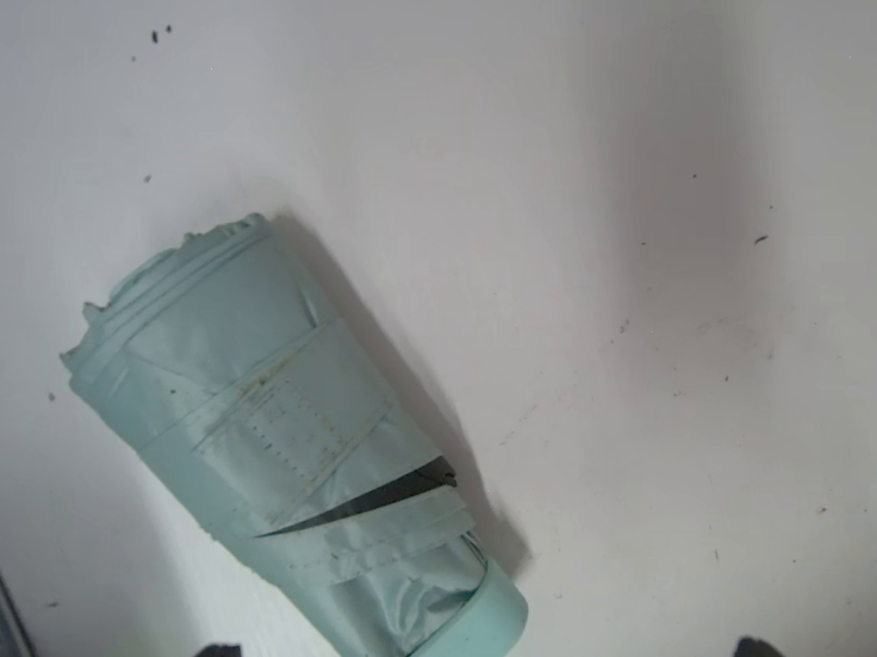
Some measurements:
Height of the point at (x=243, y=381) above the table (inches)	1.5
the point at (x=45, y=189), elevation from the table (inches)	0.0
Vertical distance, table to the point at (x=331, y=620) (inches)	1.1
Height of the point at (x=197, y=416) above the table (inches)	1.5
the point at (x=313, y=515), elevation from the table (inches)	1.4
